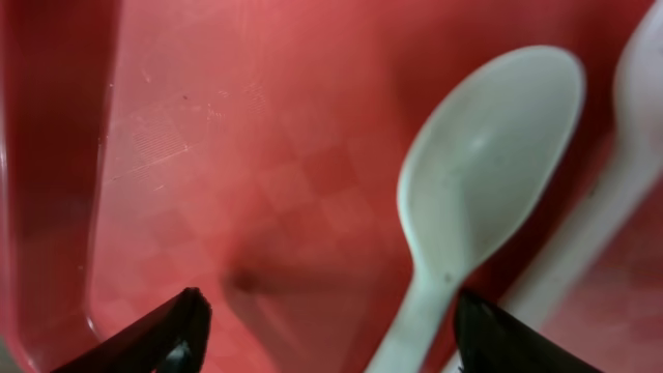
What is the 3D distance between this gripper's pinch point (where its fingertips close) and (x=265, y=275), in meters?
0.02

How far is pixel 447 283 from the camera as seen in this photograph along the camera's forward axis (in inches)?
3.82

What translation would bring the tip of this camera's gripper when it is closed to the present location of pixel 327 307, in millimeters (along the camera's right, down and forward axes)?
(0, 5, 15)

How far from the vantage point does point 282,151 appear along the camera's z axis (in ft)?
0.28

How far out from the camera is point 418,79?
3.00 inches

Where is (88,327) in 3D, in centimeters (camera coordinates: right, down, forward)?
(-8.6, 5.0, 11.8)

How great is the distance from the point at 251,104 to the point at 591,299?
0.12 metres

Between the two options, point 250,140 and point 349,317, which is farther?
point 349,317

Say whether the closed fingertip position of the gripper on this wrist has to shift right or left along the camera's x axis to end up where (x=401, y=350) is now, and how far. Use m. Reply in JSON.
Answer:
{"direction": "right", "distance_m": 0.024}

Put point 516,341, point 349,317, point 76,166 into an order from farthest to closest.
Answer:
point 349,317
point 76,166
point 516,341

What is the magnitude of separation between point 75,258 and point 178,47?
74mm

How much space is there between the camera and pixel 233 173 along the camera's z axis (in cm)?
8.9

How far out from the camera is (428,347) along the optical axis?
11.1cm

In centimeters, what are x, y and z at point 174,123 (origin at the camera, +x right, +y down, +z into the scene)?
(-3.9, -1.6, 8.3)

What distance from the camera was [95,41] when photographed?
2.88 inches

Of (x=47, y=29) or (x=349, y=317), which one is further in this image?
(x=349, y=317)

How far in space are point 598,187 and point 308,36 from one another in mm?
81

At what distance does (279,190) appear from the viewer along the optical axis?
3.55 inches

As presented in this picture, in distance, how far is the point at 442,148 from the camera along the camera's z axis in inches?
3.10

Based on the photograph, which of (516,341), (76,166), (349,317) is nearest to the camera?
(516,341)

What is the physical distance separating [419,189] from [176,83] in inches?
2.49

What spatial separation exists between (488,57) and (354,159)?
0.124 ft

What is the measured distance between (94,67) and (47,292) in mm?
73

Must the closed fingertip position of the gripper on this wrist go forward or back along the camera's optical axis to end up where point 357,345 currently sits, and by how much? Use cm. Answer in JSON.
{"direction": "forward", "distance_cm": 2.3}

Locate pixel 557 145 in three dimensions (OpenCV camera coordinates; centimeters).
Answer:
(5.2, -1.0, 7.6)

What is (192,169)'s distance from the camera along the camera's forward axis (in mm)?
88

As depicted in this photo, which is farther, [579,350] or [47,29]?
[579,350]
